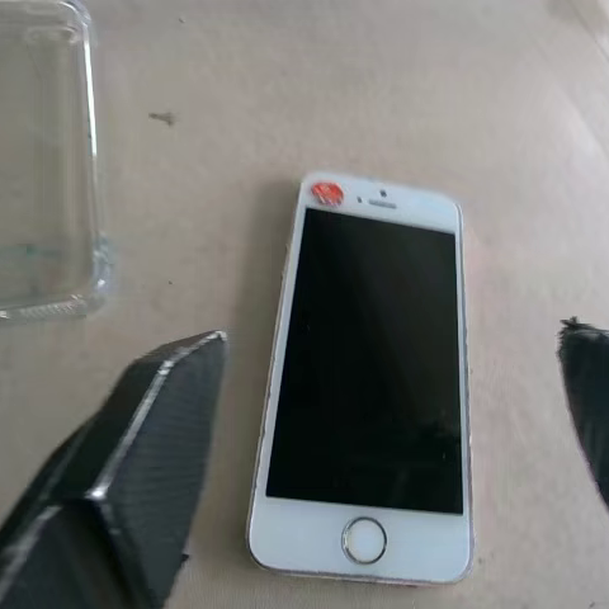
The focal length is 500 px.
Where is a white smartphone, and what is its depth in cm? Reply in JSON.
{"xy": [360, 489], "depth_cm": 12.4}
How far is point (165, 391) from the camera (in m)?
0.072
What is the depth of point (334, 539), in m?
0.117
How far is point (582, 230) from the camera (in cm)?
18.5
